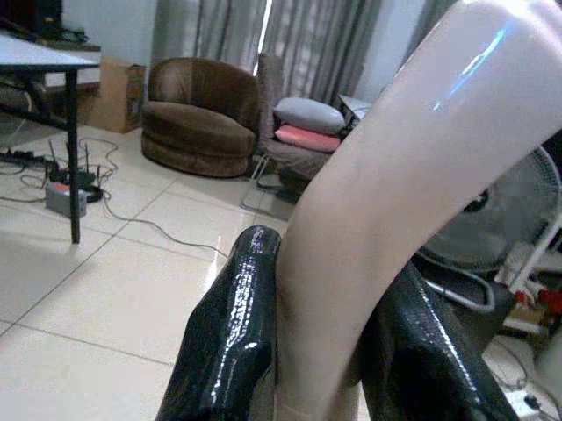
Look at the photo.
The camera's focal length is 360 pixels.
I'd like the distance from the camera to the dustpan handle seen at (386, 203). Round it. 6 centimetres
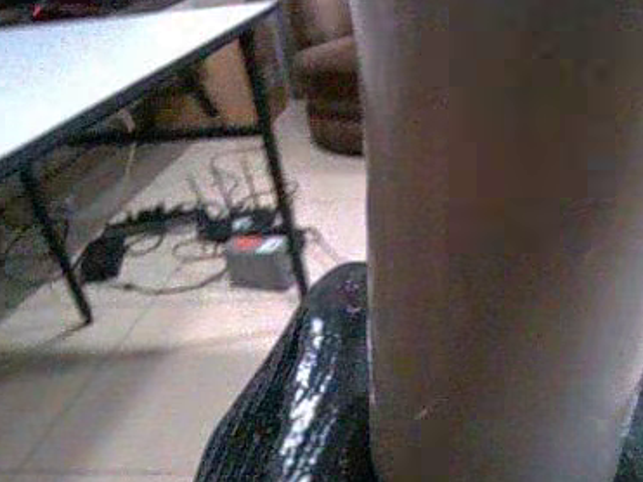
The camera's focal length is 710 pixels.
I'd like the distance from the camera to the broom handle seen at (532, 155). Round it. 5 centimetres
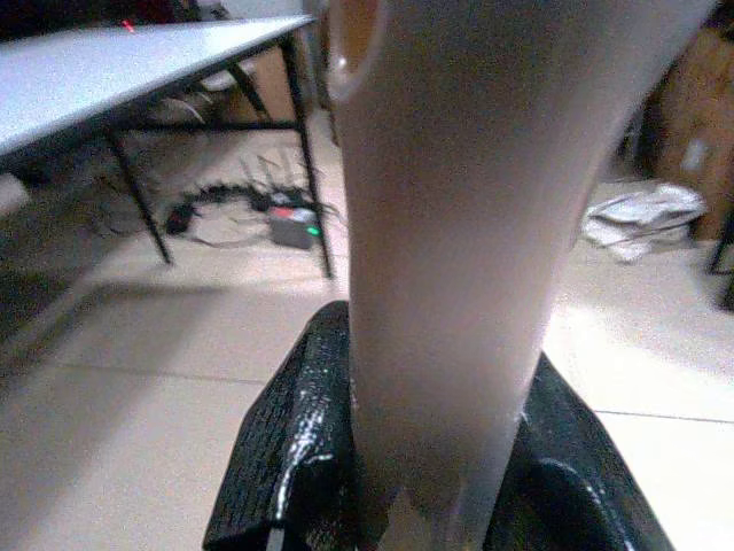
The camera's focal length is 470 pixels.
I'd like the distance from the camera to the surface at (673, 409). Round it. 85 centimetres
